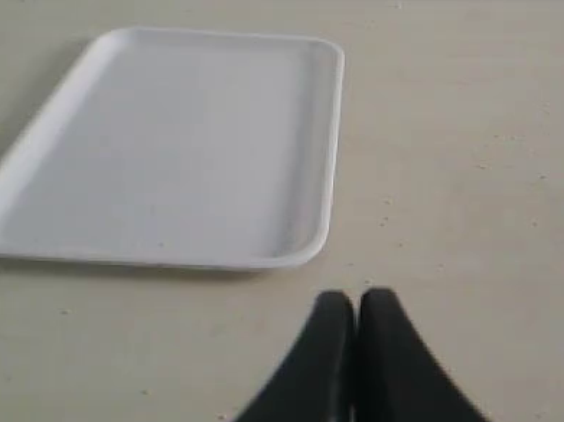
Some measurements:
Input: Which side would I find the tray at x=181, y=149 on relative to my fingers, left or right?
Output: Left.
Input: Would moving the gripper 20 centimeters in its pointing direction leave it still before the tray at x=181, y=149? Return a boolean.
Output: True
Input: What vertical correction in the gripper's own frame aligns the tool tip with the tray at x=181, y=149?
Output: Down: 8.8 centimeters.
